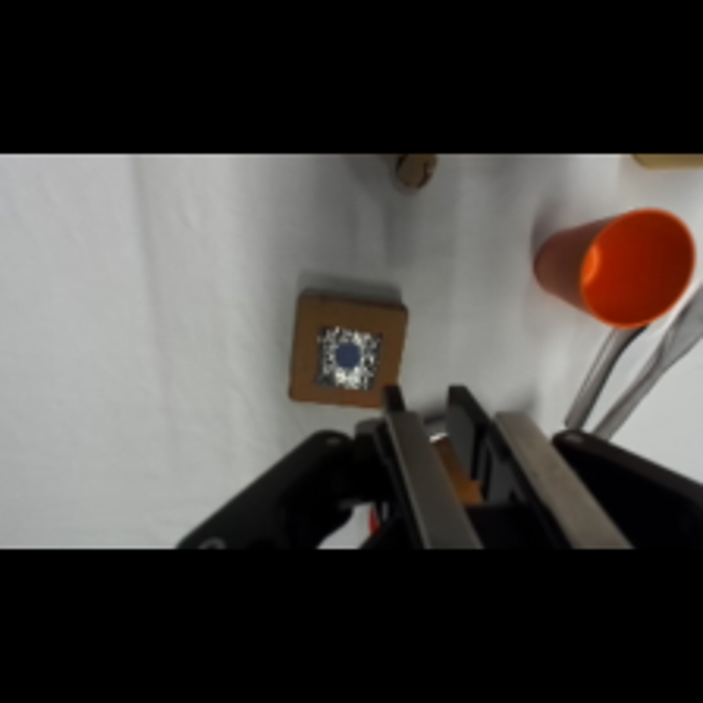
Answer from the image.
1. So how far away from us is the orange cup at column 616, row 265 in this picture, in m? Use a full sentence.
Relative to the camera, the orange cup at column 616, row 265 sits at a depth of 0.309 metres.
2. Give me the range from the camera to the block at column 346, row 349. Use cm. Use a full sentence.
Along the camera's viewing axis, the block at column 346, row 349 is 31.1 centimetres out.
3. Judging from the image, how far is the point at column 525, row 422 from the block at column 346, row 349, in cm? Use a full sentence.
Taking depth into account, the point at column 525, row 422 and the block at column 346, row 349 are 21.1 centimetres apart.
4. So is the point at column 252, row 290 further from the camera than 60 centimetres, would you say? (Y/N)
N
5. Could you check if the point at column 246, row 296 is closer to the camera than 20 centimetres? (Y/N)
N
